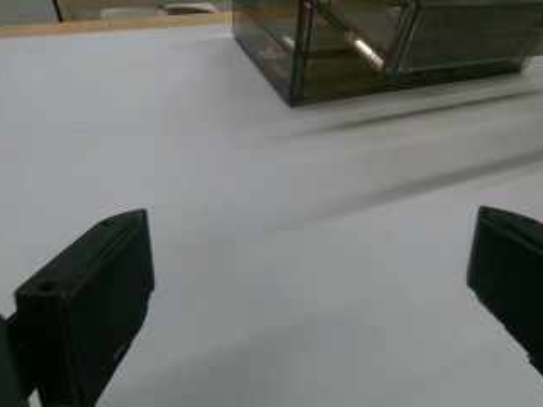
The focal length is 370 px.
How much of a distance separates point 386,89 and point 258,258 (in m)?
0.188

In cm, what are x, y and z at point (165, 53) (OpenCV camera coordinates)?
(-9.0, -12.7, 31.1)

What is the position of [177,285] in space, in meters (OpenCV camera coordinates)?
(-0.040, 0.035, 0.155)

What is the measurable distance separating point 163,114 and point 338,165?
0.121 m

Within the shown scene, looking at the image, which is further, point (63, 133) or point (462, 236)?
point (63, 133)

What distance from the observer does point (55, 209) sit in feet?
0.594

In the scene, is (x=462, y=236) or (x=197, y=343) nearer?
(x=197, y=343)

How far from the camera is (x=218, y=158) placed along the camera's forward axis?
0.217 meters

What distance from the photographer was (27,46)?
30.1 cm

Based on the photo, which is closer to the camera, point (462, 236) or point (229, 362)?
point (229, 362)

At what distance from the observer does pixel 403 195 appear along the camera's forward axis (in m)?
0.204

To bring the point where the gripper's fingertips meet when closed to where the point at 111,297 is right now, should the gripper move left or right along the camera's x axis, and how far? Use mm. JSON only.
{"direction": "left", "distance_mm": 40}

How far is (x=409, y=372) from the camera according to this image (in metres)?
0.135

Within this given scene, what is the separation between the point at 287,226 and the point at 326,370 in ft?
0.232

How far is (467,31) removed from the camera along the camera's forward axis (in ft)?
0.525

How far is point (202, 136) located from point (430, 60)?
5.28 inches

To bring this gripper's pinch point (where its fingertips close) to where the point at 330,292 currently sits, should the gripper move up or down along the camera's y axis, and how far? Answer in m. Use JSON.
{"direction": "down", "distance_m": 0.030}

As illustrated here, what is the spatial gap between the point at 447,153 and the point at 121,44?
0.906 ft

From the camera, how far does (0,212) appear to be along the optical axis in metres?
0.178

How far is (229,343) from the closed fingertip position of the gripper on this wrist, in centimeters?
5.8

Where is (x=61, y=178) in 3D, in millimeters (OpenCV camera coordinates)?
(-113, -13, 197)

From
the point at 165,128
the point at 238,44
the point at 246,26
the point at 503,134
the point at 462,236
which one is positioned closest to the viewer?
the point at 462,236

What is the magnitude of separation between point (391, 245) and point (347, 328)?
5.2 centimetres

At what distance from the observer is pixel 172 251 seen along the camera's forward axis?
16.7 centimetres

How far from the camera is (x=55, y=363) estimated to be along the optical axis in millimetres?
60

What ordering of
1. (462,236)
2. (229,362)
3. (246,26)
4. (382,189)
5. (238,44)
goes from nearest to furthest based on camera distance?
1. (229,362)
2. (462,236)
3. (382,189)
4. (246,26)
5. (238,44)

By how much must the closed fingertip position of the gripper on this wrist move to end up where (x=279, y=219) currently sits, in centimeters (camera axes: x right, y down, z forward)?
(-0.6, 0.1, 7.2)
